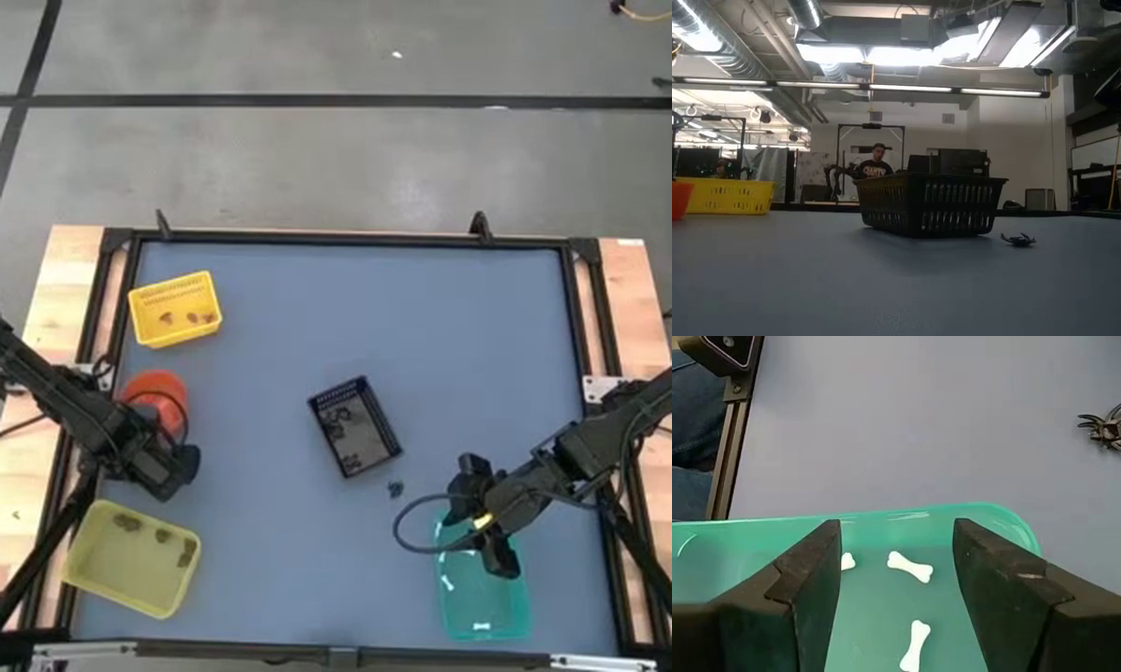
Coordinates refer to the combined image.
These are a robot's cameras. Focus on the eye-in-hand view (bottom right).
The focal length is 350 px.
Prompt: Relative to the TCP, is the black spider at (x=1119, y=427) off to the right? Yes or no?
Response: yes

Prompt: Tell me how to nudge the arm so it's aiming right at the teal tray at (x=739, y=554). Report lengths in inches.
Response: 3.6 in left; 2.7 in down

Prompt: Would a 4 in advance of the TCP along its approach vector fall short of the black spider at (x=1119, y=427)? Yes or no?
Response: no

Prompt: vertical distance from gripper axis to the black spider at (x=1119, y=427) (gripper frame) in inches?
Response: 0.8 in up

